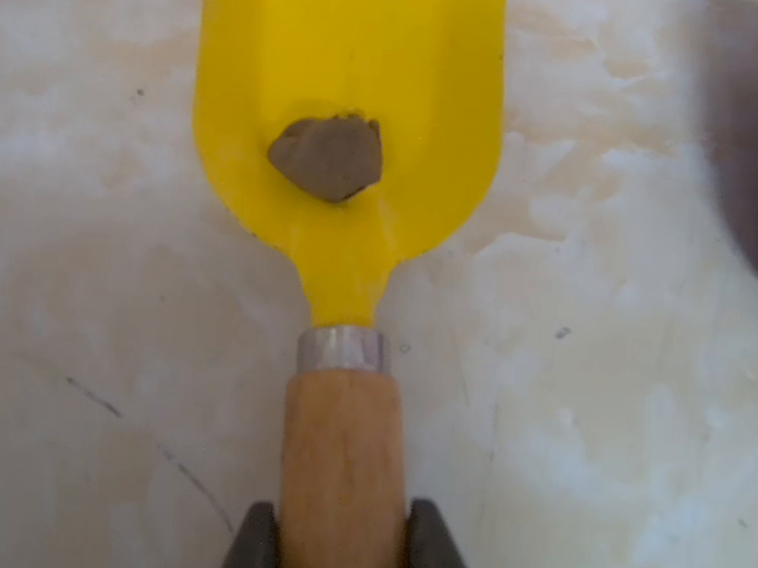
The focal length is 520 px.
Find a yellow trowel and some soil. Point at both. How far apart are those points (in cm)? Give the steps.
Yellow trowel: at (352, 42), depth ≈ 12.6 cm
Soil: at (327, 166), depth ≈ 11.7 cm
Difference across the image ≈ 3.0 cm
Depth difference = 12.6 − 11.7 = 0.9 cm
Straight-line distance = √(difference across the image² + depth difference²) = √(3.0² + 0.9²) = 3.1 cm
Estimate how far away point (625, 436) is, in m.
0.127
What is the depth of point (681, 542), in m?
0.122
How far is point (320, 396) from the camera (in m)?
0.089
